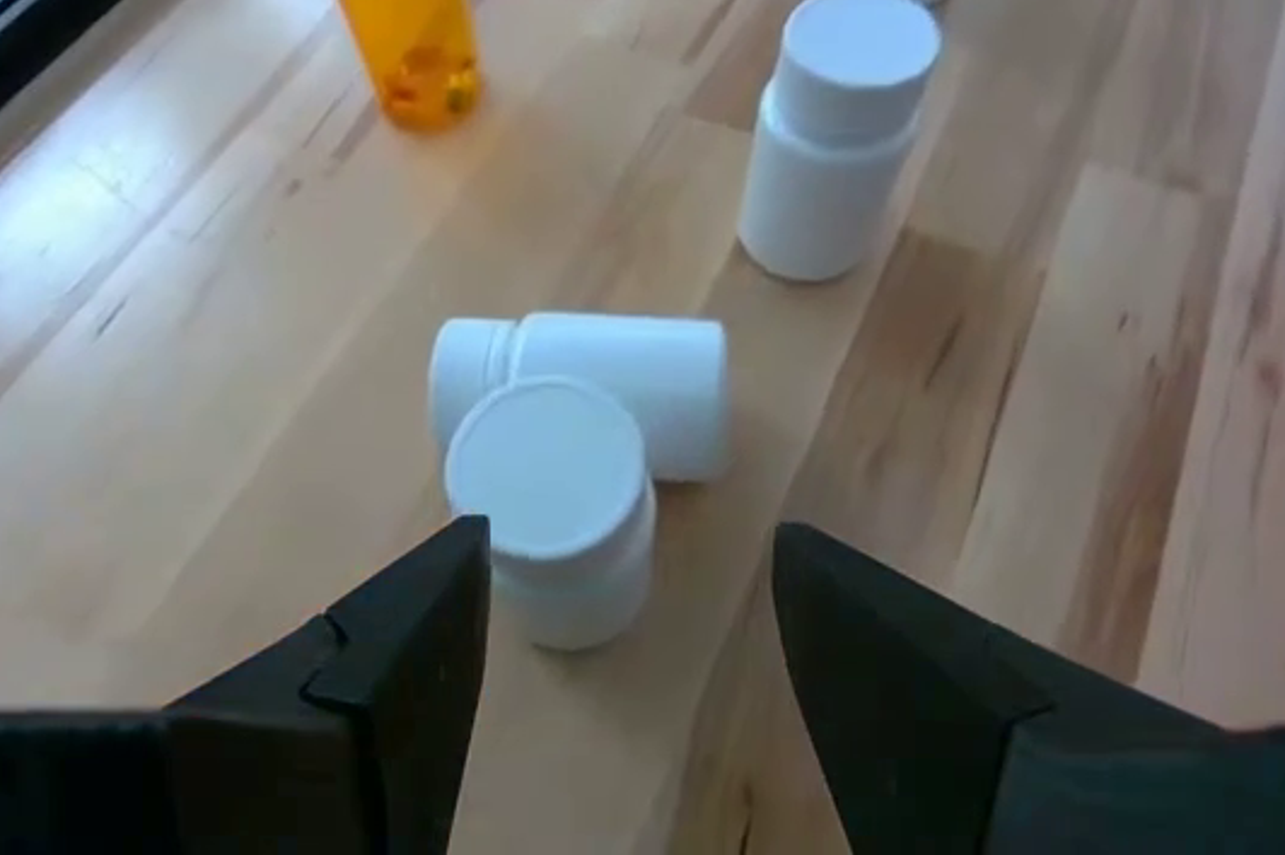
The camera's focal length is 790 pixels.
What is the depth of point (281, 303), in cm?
24.3
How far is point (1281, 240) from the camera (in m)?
0.229
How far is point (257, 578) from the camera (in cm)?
20.4
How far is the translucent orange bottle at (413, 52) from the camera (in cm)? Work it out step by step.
Actual span: about 3.6 cm
Edges: (366, 61), (473, 42)
Span in pixels = sqrt((473 - 366)^2 + (61 - 42)^2) = 109 px
Depth = focal length * actual span / span in pixels = 790 * 3.6 / 109 = 26.1 cm
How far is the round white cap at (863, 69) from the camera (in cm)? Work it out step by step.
Actual span: about 3.3 cm
Edges: (783, 39), (921, 92)
Span in pixels = sqrt((921 - 783)^2 + (92 - 39)^2) = 148 px
Depth = focal length * actual span / span in pixels = 790 * 3.3 / 148 = 17.6 cm
